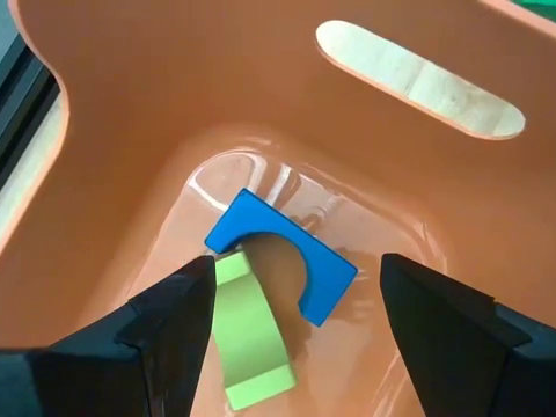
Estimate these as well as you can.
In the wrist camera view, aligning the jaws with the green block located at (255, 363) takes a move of 1 centimeter left and 6 centimeters down.
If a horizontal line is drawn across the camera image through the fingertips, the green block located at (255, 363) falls below it.
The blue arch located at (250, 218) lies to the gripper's left.
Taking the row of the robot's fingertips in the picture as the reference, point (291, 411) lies below it.
